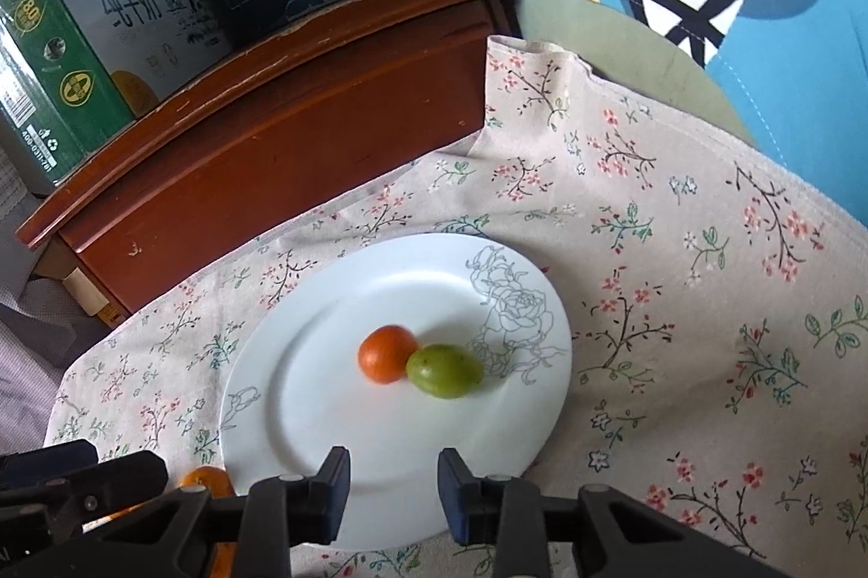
[INFO] range to the white plate @ [299, 397] (millimeters): 262
[INFO] the green fruit @ [440, 370] - width (millimeters): 25
[INFO] est. length of the green fruit @ [440, 370] (millimeters): 37
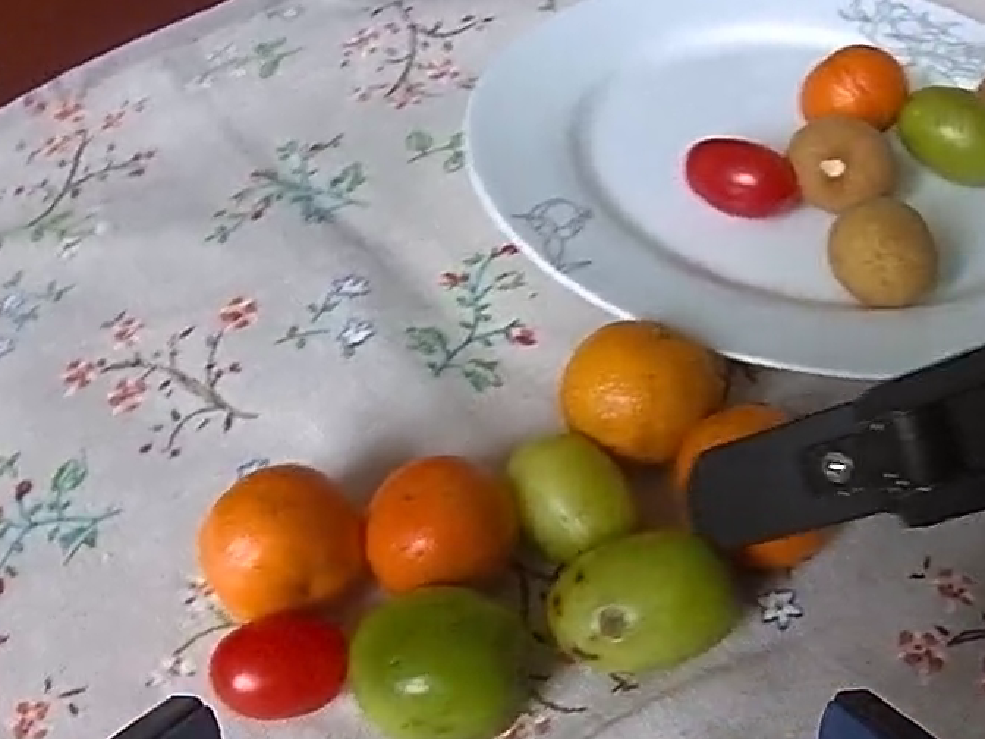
[INFO] range to the red tomato-like fruit @ [274, 667] (millimeters): 198
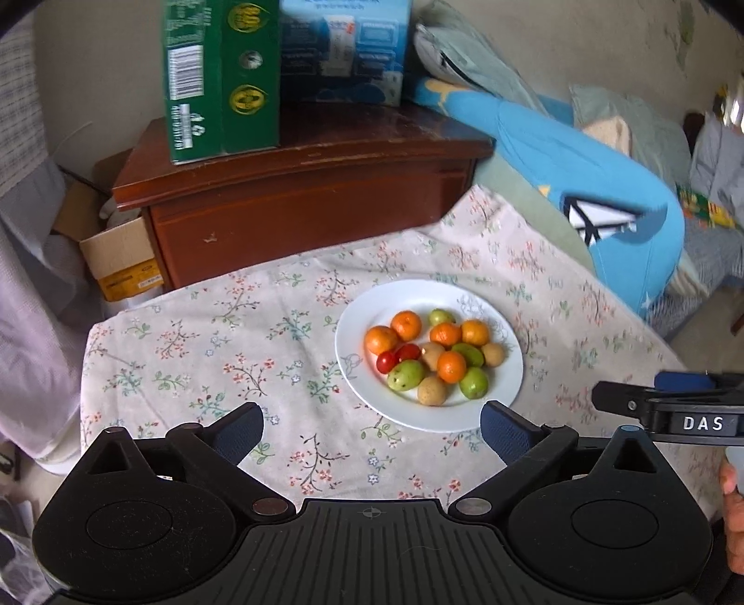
[INFO] range to the white plate @ [375, 307] (millimeters): 401
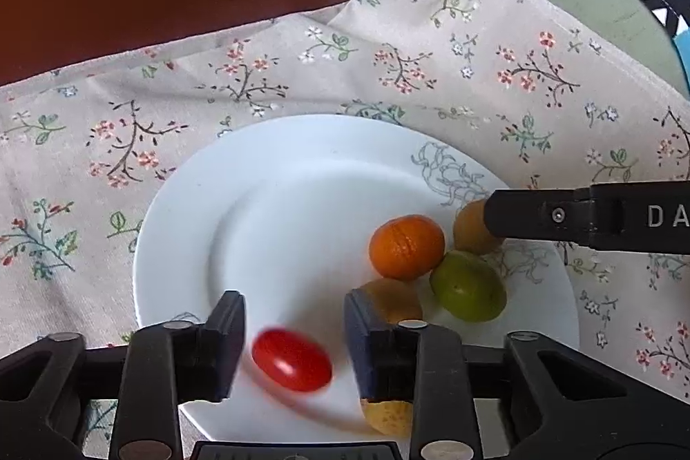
[INFO] range to the red tomato-like fruit @ [290, 358] (millimeters): 174
